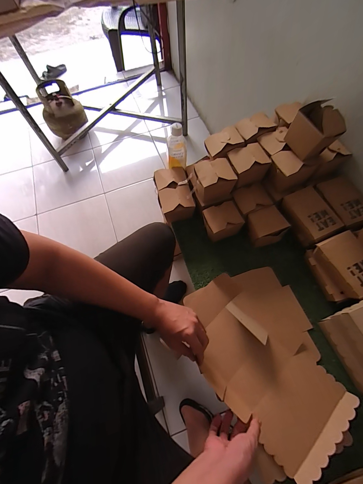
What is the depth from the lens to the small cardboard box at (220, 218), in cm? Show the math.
Edges: (206, 232), (244, 220)
Physical size across the view ≈ 11.7 cm
Size in the image = √((244 − 206)² + (232 − 220)²) = 40 px
Focal length ≈ 220 px
Depth = focal length × physical size ÷ size in the image = 220 × 11.7 ÷ 40 = 64.3 cm
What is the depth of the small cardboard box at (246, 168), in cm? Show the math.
Edges: (233, 169), (269, 158)
Physical size across the view ≈ 10.7 cm
Size in the image = √((269 − 233)² + (169 − 158)²) = 38 px
Depth = focal length × physical size ÷ size in the image = 220 × 10.7 ÷ 38 = 61.9 cm
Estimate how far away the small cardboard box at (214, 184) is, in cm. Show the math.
Edges: (214, 159), (214, 204)
Physical size across the view ≈ 12.8 cm
Size in the image = 204 − 159 = 45 px
Depth = focal length × physical size ÷ size in the image = 220 × 12.8 ÷ 45 = 62.6 cm
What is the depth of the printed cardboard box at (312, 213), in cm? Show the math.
Edges: (297, 190), (324, 240)
Physical size across the view ≈ 15.8 cm
Size in the image = √((324 − 297)² + (240 − 190)²) = 57 px
Depth = focal length × physical size ÷ size in the image = 220 × 15.8 ÷ 57 = 61.0 cm
